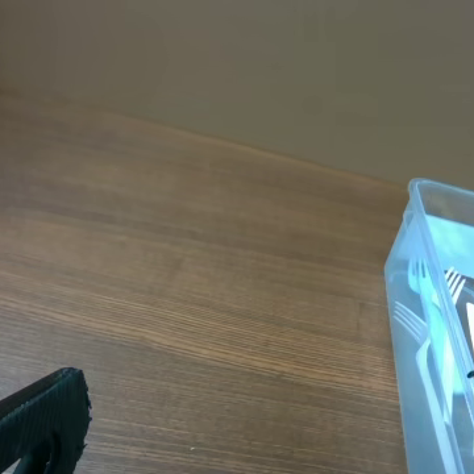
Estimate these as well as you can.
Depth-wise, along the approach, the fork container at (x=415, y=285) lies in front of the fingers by 207 millimetres.
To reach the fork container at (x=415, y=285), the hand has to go right.
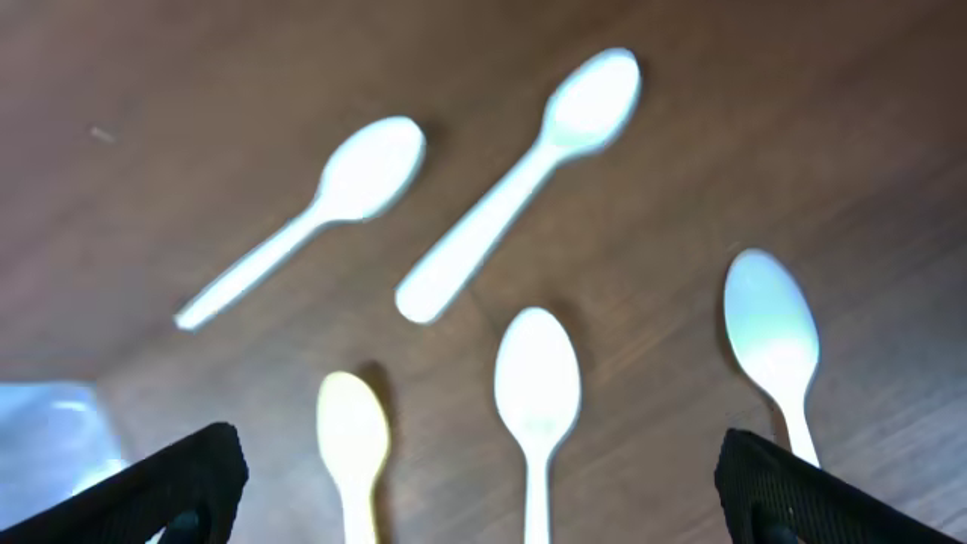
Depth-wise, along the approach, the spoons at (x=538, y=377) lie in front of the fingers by 113 millimetres.
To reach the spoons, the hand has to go right.
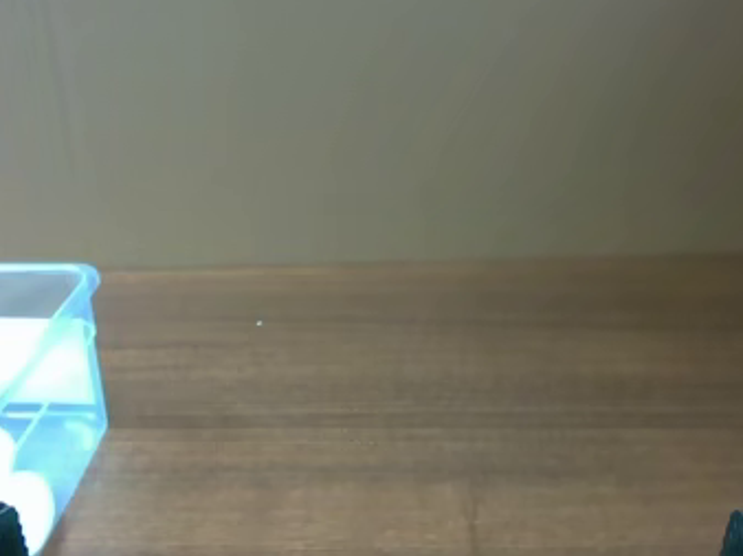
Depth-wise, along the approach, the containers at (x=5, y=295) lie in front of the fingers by 287 millimetres.
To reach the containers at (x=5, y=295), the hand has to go left.
